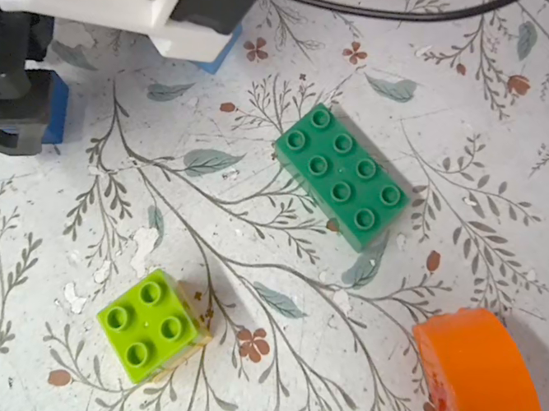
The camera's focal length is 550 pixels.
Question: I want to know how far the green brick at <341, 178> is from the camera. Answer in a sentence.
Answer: The distance between the lens and the green brick at <341, 178> is 26.3 centimeters.

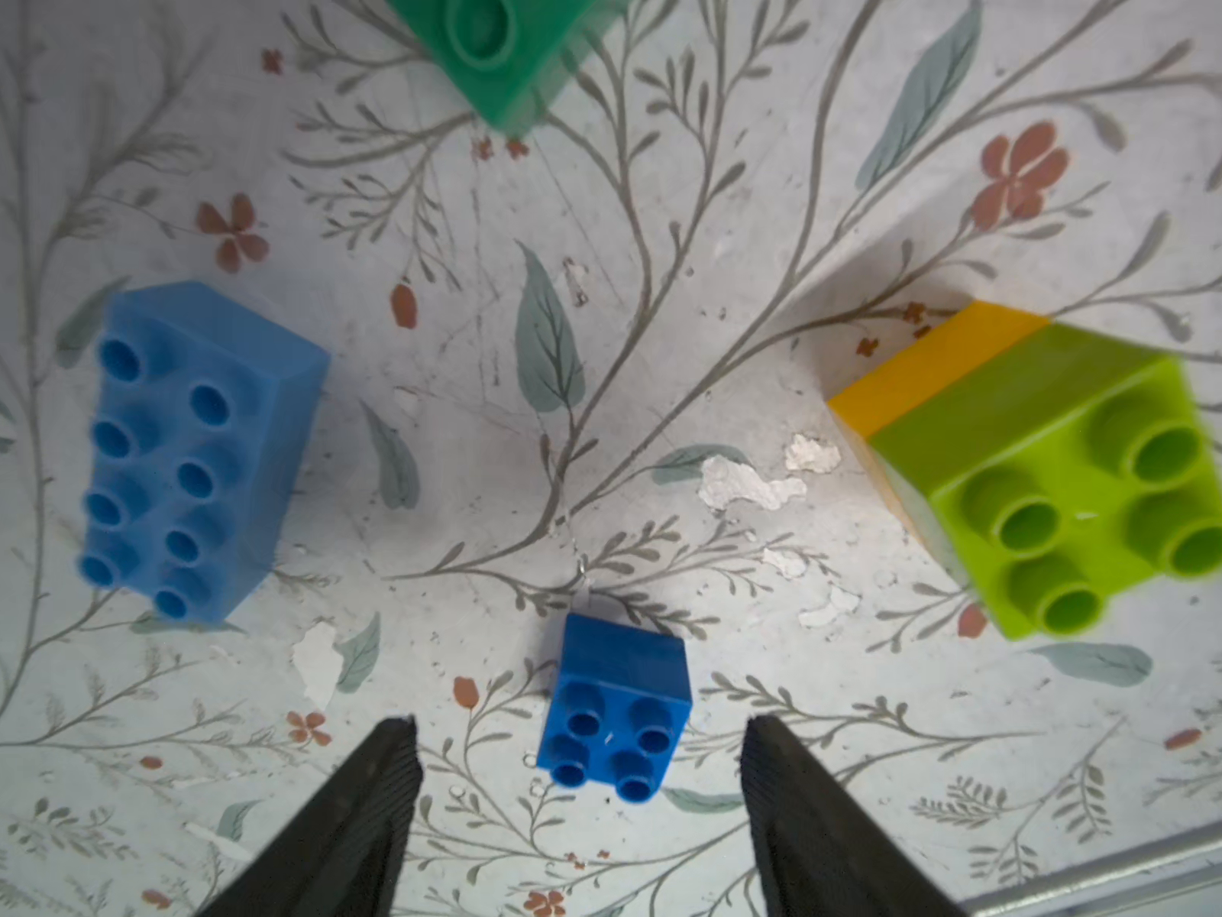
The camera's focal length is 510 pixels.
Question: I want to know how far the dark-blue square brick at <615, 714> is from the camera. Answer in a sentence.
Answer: The distance between the lens and the dark-blue square brick at <615, 714> is 11.8 centimeters.

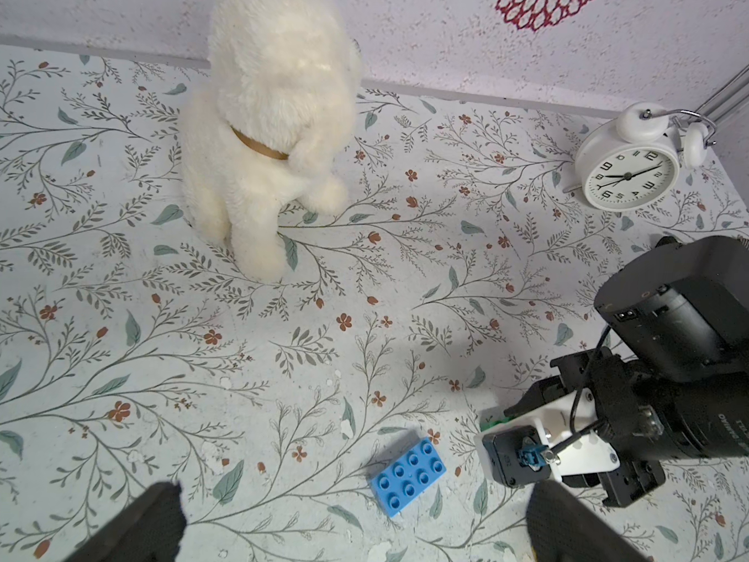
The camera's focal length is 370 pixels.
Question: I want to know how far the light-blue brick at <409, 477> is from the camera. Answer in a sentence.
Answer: The distance between the lens and the light-blue brick at <409, 477> is 31.5 centimeters.

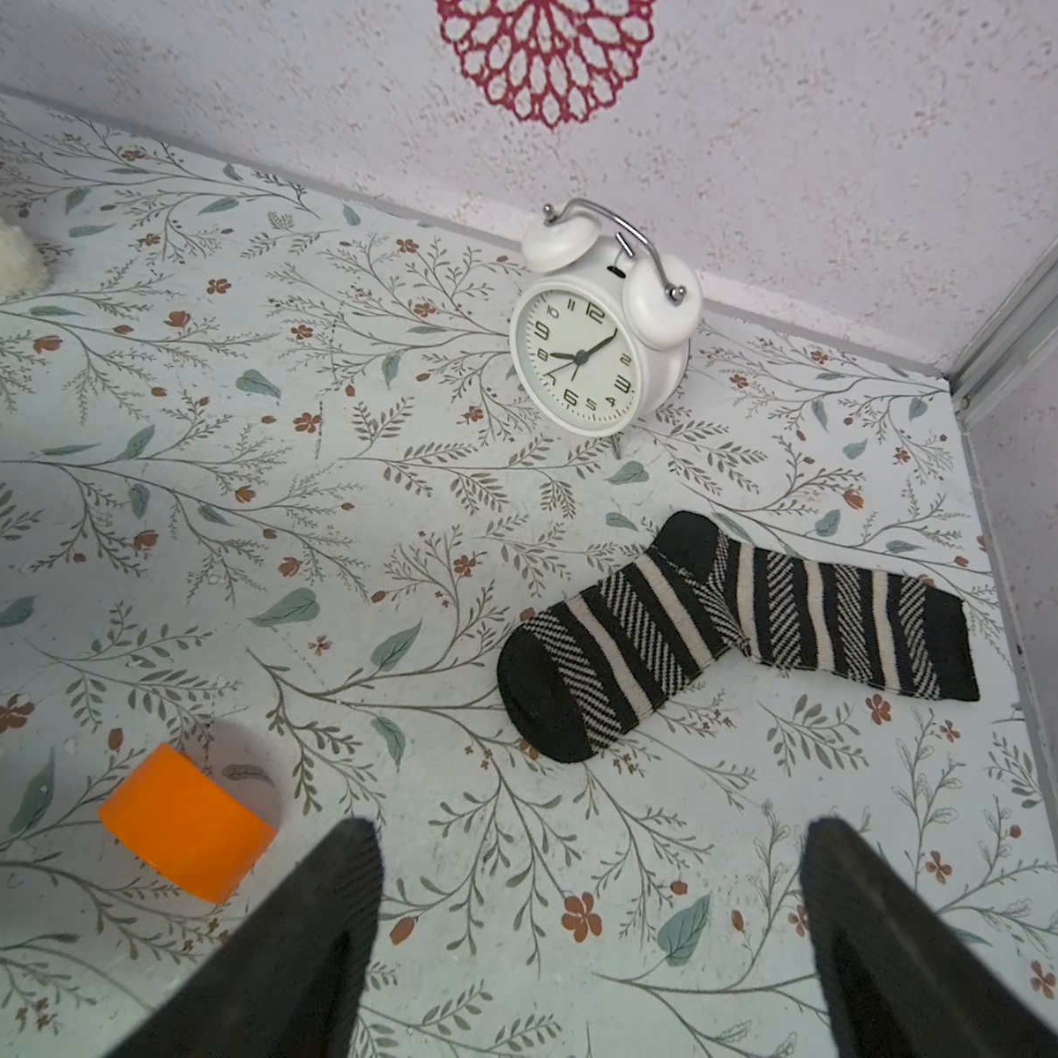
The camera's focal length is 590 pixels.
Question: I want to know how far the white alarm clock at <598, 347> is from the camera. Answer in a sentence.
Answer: The distance between the lens and the white alarm clock at <598, 347> is 37.2 centimeters.

